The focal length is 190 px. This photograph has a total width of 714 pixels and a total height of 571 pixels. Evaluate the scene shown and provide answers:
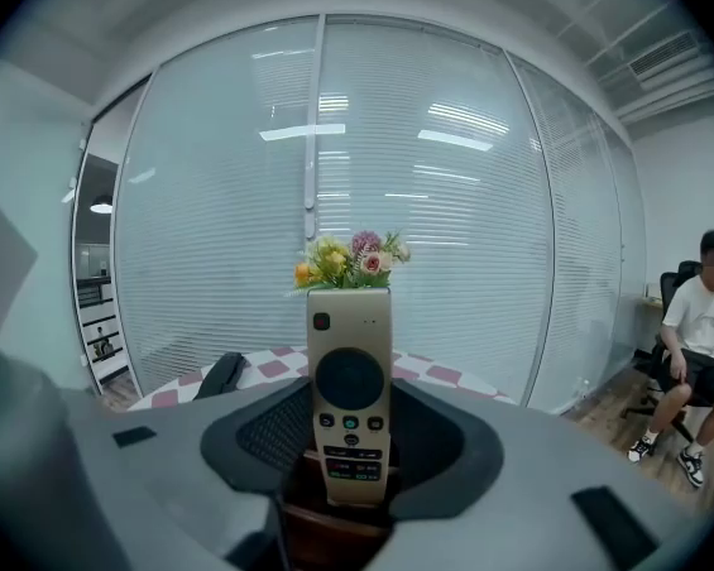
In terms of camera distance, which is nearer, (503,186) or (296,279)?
(296,279)

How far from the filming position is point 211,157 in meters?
0.545

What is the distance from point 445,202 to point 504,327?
1.825ft

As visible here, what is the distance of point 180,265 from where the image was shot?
0.587 metres

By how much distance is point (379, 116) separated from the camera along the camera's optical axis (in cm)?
56.2

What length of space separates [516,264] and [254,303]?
1.018 meters

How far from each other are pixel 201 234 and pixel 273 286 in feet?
1.163

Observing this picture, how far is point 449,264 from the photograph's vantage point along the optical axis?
0.632 metres

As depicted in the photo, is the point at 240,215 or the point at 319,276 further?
the point at 240,215

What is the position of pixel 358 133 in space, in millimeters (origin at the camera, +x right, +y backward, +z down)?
(7, -567, -537)

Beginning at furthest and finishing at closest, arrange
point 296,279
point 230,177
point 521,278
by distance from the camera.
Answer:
1. point 521,278
2. point 230,177
3. point 296,279

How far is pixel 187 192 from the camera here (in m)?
0.554

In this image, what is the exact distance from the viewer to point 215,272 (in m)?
0.602

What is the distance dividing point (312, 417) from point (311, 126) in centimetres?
79.4

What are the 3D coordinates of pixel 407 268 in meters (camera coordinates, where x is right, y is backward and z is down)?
(0.170, -0.628, -0.057)

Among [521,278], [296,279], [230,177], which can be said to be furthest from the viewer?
[521,278]

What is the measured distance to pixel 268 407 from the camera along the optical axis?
0.216 ft

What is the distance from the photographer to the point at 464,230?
0.622 m

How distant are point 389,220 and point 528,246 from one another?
617 millimetres

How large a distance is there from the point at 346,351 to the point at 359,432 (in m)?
0.054

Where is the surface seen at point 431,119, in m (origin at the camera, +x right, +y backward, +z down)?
(0.290, -0.569, -0.636)

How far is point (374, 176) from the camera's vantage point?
0.589m

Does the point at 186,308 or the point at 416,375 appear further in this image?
the point at 186,308
